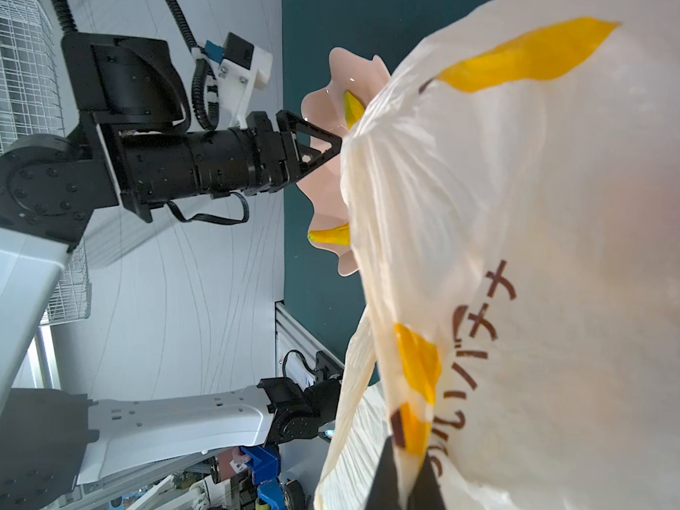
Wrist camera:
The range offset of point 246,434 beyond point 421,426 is 38.6cm.
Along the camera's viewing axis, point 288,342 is 82.7cm out.
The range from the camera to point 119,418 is 40.0cm.
